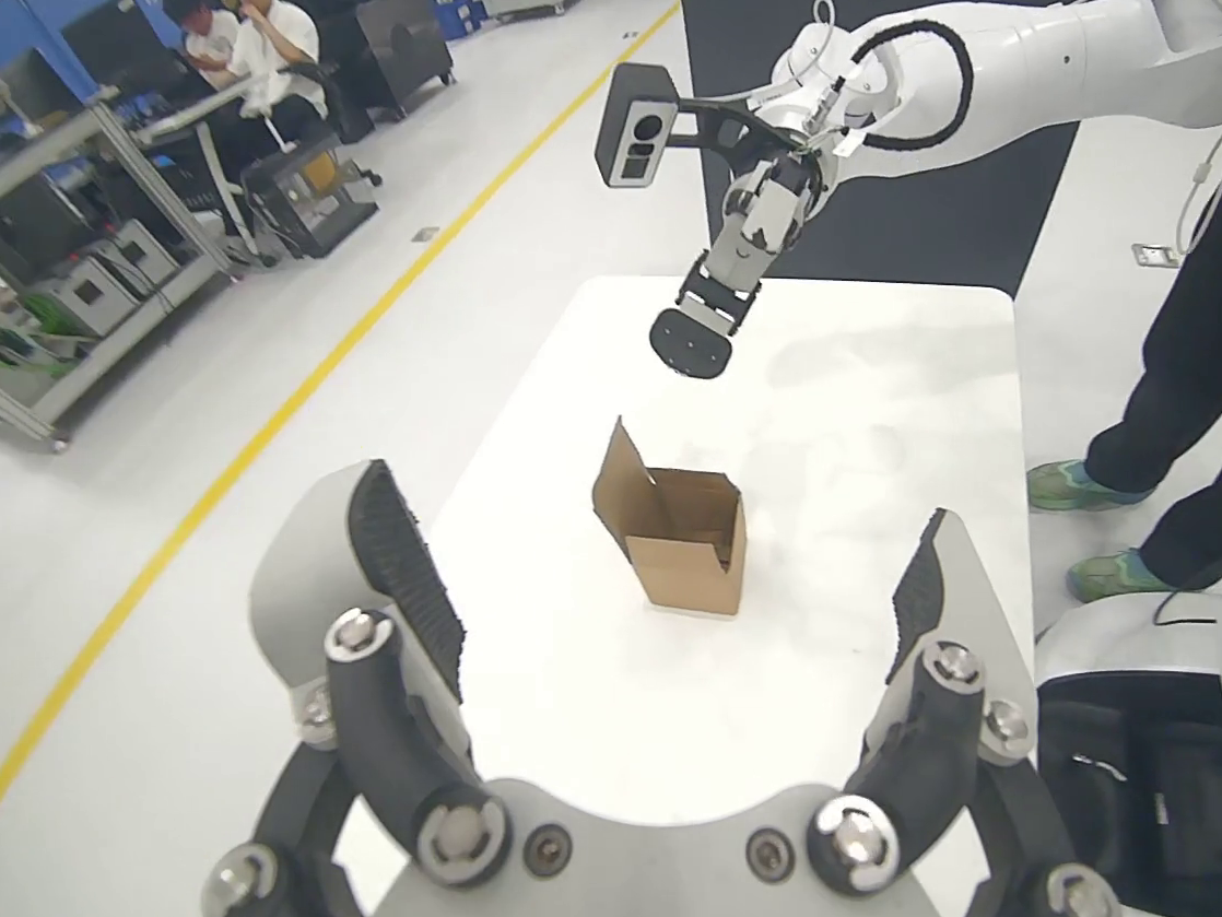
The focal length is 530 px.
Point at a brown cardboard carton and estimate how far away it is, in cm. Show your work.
Pixel: (678, 522)
Opposite edges: (641, 583), (700, 472)
Size in the image = sqrt((700 - 641)^2 + (583 - 472)^2) = 126 px
True size ≈ 10.8 cm
Depth = focal length * true size / size in the image = 530 * 10.8 / 126 = 45.4 cm
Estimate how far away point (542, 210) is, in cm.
246.0
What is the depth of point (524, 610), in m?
0.513
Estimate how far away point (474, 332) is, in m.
1.980
